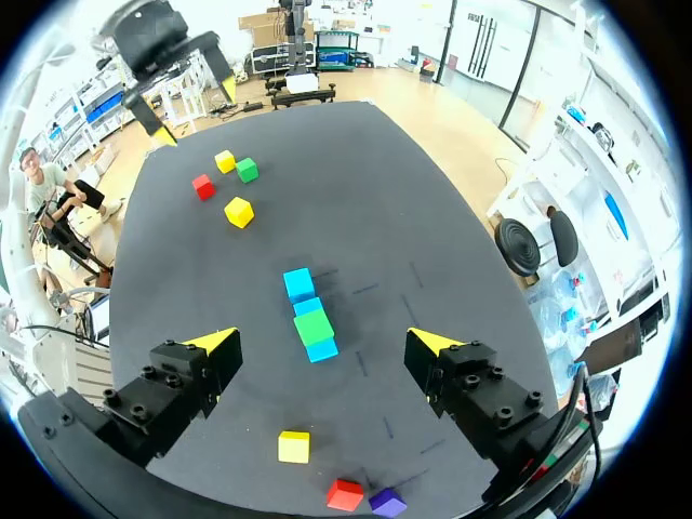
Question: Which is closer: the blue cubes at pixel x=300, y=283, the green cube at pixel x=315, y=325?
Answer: The green cube.

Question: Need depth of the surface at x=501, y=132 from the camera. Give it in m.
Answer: 2.177 metres.

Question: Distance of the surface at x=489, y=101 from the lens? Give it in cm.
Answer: 215.7 centimetres.

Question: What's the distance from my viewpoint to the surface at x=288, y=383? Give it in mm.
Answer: 226 millimetres.

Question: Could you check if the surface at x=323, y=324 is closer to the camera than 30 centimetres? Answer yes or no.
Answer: Yes.

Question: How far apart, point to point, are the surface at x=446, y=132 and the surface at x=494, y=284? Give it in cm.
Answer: 228.4 centimetres.

